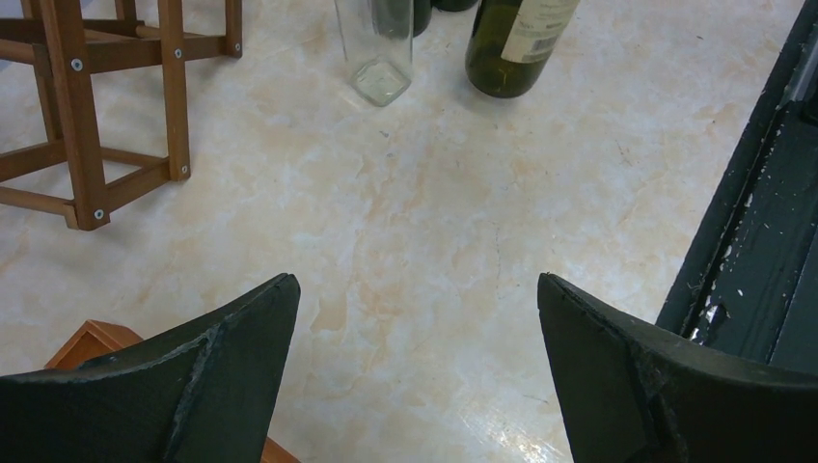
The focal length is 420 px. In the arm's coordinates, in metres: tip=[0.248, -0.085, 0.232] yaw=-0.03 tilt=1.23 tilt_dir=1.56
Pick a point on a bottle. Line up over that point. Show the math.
Bottle: at (518, 29)
Where the gripper would land: (428, 347)
Offset right in the picture ≈ 0.075 m
Offset up in the picture ≈ 0.233 m
Picture right, in the arm's axes = (cos(yaw), sin(yaw)) = (cos(-0.03), sin(-0.03)) = (1.000, -0.030)
Picture up, in the arm's axes = (-sin(yaw), cos(yaw)) = (0.030, 1.000)
Move = offset right * picture right + offset up * picture up = 0.075 * (1.000, -0.030) + 0.233 * (0.030, 1.000) = (0.082, 0.231) m
New position = tip + move = (0.248, -0.085) + (0.082, 0.231) = (0.330, 0.146) m
Distance to move = sqrt(0.082^2 + 0.231^2) = 0.245 m
Lined up before moving (within 0.02 m)? 0.245 >= 0.02, so no
